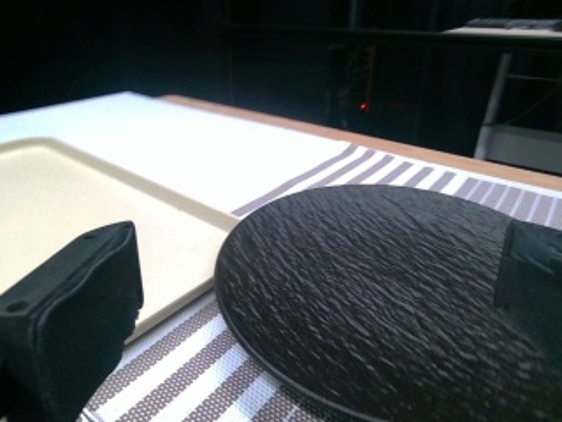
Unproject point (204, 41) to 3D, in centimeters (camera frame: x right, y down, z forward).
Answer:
(-24.6, -54.6, 122.5)

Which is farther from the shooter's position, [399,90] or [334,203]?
[399,90]

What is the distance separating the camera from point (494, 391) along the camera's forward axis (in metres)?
0.158

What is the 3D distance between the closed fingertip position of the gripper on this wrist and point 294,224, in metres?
0.160

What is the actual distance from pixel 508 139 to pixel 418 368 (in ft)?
5.260

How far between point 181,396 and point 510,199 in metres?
0.316

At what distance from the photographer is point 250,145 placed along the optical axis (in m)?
0.477

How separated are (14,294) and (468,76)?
5.884ft

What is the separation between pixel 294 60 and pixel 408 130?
63.9cm

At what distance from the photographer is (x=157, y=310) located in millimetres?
219

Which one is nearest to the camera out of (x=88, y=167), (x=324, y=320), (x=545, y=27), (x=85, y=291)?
(x=85, y=291)

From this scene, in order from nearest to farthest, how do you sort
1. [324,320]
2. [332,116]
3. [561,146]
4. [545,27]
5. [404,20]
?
[324,320], [545,27], [561,146], [404,20], [332,116]

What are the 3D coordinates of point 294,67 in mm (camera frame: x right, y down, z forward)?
(57, -616, 1638)

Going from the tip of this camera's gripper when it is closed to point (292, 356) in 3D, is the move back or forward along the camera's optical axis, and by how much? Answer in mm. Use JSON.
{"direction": "forward", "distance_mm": 57}

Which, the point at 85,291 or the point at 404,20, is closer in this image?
the point at 85,291

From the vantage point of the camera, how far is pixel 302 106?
68.35 inches

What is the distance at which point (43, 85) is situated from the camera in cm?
74.5

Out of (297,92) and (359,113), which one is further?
(359,113)

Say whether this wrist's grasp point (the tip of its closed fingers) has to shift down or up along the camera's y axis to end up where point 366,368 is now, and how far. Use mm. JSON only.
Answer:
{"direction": "down", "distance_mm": 63}

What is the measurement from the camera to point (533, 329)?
8.0 centimetres

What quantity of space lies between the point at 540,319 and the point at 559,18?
59.78 inches

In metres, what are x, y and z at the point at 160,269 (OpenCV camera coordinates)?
(-0.079, 0.039, 0.252)

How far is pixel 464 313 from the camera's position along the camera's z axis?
204mm

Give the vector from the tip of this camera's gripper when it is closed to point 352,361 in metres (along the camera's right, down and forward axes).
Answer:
(0.023, 0.062, 0.061)

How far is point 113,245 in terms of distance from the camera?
8.0 cm

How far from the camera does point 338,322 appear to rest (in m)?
0.198

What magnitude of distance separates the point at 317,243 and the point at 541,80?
1618mm
